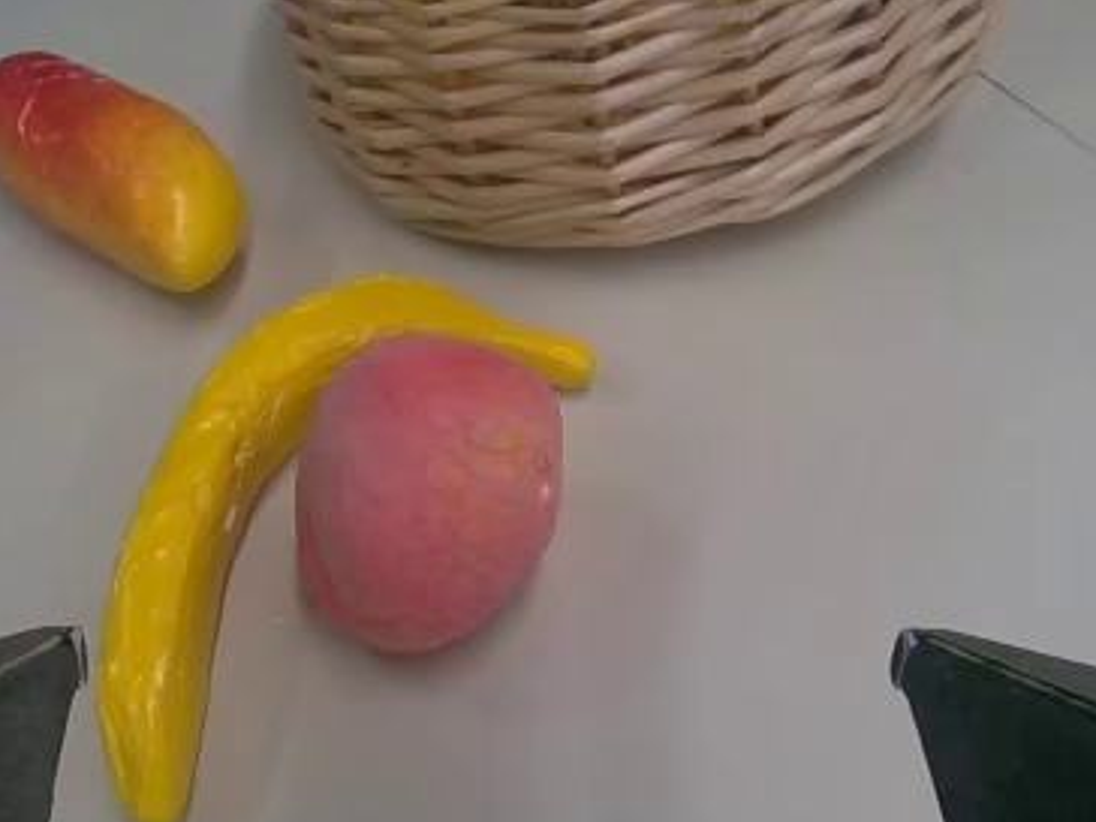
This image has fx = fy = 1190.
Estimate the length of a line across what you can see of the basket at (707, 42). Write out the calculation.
Actual size ≈ 17.2 cm
Opposite edges: (293, 42), (983, 42)
Size in the image = 983 - 293 = 690 px
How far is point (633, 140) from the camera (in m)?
0.276
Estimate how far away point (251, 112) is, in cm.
37.6
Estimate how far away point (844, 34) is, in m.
0.267
